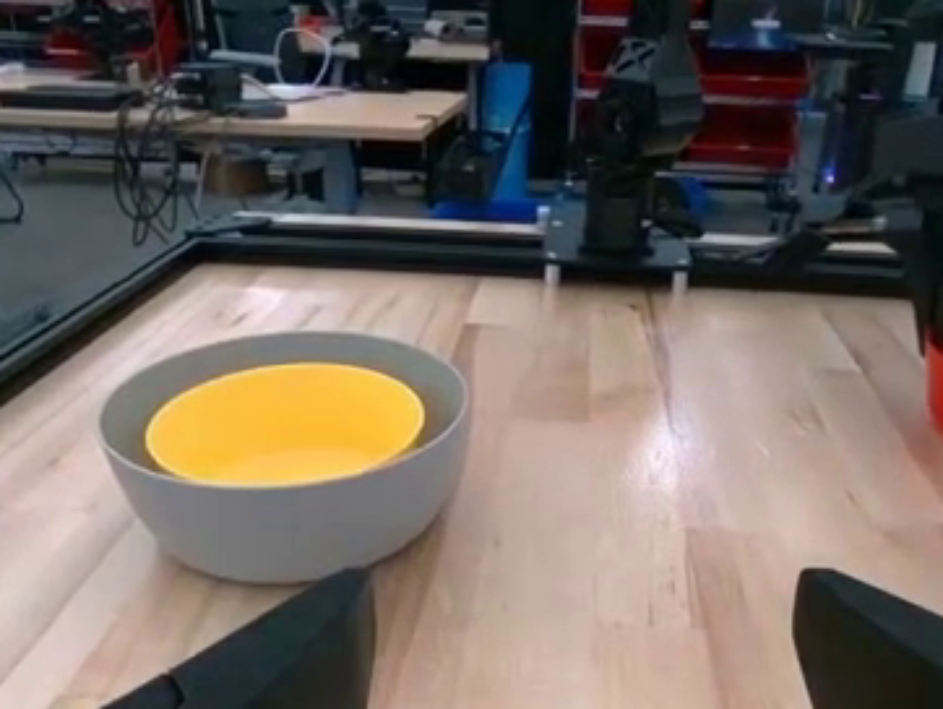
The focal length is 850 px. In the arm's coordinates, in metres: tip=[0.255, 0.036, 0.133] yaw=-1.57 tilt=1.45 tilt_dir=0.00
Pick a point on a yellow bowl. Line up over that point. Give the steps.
Yellow bowl: at (287, 420)
Where the gripper would land: below the picture
Offset right in the picture ≈ -0.122 m
Offset up in the picture ≈ 0.296 m
Picture right, in the arm's axes = (cos(yaw), sin(yaw)) = (cos(-1.57), sin(-1.57)) = (0.001, -1.000)
Picture up, in the arm's axes = (-sin(yaw), cos(yaw)) = (1.000, 0.001)
Move = offset right * picture right + offset up * picture up = -0.122 * (0.001, -1.000) + 0.296 * (1.000, 0.001) = (0.296, 0.122) m
New position = tip + move = (0.255, 0.036) + (0.296, 0.122) = (0.551, 0.158) m
Distance to move = sqrt(0.296^2 + 0.122^2) = 0.320 m
Already lined up (within 0.02 m)? 0.320 >= 0.02, so no
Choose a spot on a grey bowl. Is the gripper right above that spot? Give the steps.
Grey bowl: at (287, 525)
Where the gripper would land: below the picture
Offset right in the picture ≈ -0.094 m
Offset up in the picture ≈ 0.186 m
Picture right, in the arm's axes = (cos(yaw), sin(yaw)) = (cos(-1.57), sin(-1.57)) = (0.001, -1.000)
Picture up, in the arm's axes = (-sin(yaw), cos(yaw)) = (1.000, 0.001)
Move = offset right * picture right + offset up * picture up = -0.094 * (0.001, -1.000) + 0.186 * (1.000, 0.001) = (0.186, 0.094) m
New position = tip + move = (0.255, 0.036) + (0.186, 0.094) = (0.441, 0.130) m
Distance to move = sqrt(0.186^2 + 0.094^2) = 0.208 m
Lined up (within 0.02 m)? 0.208 >= 0.02, so no
